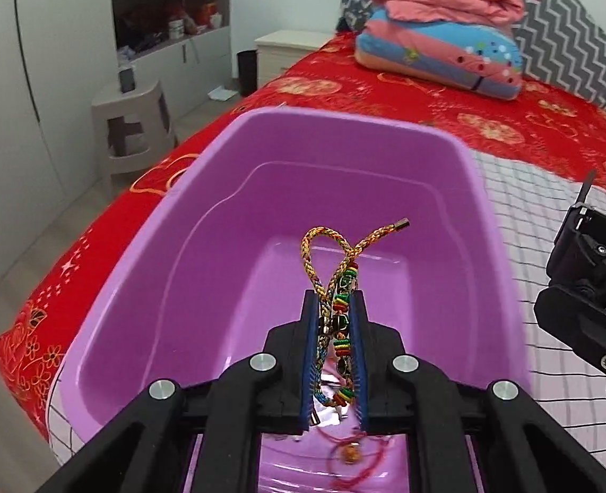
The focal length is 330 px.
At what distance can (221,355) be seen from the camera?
334mm

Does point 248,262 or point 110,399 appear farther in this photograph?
point 248,262

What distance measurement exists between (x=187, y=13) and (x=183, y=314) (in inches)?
92.76

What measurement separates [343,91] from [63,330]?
91.1 cm

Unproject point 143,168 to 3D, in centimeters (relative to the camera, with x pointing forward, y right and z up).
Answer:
(125.6, -69.4, 31.7)

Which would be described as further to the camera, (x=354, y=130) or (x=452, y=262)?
(x=354, y=130)

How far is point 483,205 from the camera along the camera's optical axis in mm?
233

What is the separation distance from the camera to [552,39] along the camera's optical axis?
1.066 metres

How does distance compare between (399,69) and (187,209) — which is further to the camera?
(399,69)

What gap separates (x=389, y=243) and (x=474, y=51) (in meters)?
0.895

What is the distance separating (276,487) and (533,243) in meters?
0.536

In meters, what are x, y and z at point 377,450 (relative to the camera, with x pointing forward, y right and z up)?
(0.269, 0.067, -0.203)

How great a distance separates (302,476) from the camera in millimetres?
254

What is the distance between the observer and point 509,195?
1.841 ft

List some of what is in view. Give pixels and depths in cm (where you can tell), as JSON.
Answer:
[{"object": "open purple tub", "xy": [206, 256], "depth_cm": 29.2}, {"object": "grey stool", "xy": [132, 123]}, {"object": "red sheet", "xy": [493, 118], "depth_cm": 85.2}, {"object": "red string bracelet", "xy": [355, 458]}, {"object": "braided multicoloured bracelet", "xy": [339, 251]}]

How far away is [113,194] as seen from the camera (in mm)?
1288

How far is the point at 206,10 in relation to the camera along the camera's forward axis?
1753 mm

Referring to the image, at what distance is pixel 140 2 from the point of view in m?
1.414
